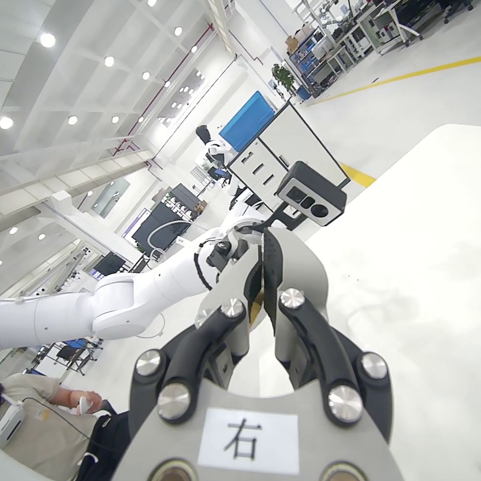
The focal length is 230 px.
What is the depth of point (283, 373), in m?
0.409
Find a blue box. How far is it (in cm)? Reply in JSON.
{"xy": [255, 114], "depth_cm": 185.4}
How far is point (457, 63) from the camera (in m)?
1.972
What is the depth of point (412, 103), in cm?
218.8
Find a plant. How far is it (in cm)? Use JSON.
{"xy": [281, 73], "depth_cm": 550.8}
